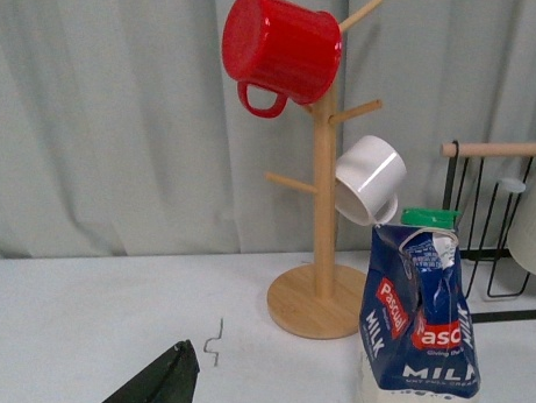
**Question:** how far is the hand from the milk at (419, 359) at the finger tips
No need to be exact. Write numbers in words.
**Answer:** Seventeen centimetres.

